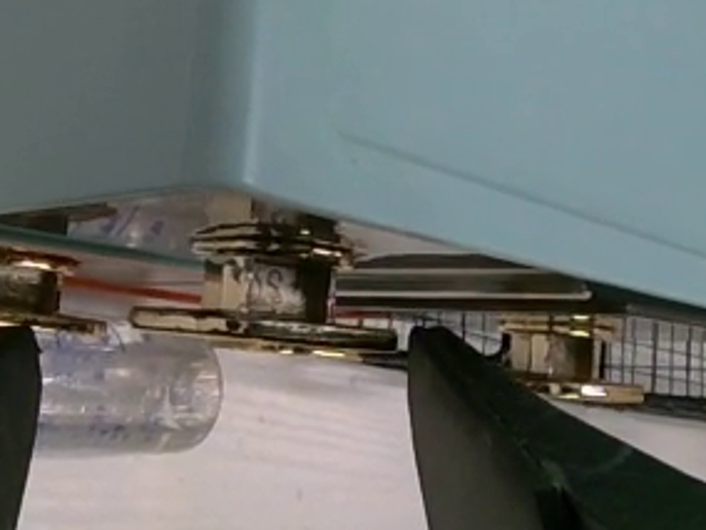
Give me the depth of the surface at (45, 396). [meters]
0.208 m.
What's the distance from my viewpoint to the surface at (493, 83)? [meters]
0.125 m.
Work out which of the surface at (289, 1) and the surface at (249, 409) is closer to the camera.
The surface at (289, 1).
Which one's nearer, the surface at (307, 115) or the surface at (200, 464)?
The surface at (307, 115).
